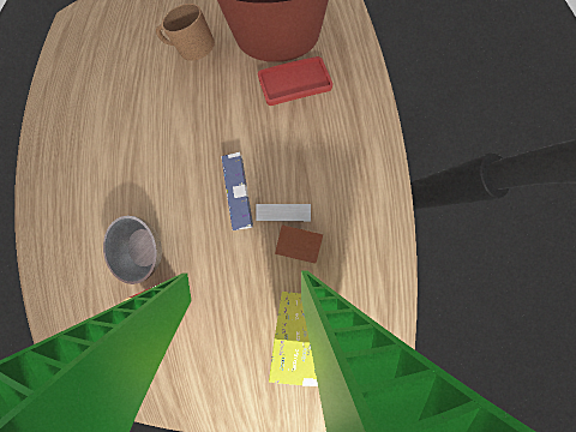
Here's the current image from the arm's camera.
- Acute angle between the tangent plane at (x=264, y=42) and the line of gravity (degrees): 4
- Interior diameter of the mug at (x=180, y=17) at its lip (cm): 6.7
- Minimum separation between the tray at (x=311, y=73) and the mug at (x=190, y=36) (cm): 11.8
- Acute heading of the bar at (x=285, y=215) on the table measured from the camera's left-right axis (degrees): 0
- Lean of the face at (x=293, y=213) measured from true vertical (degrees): 90
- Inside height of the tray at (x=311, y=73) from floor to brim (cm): 0.9
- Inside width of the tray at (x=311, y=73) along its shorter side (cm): 5.9
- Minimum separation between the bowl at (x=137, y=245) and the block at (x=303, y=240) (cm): 18.0
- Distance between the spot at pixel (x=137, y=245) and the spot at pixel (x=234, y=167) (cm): 22.3
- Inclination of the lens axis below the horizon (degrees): 88
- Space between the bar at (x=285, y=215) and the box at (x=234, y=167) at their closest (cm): 0.7
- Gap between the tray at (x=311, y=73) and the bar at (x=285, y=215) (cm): 16.7
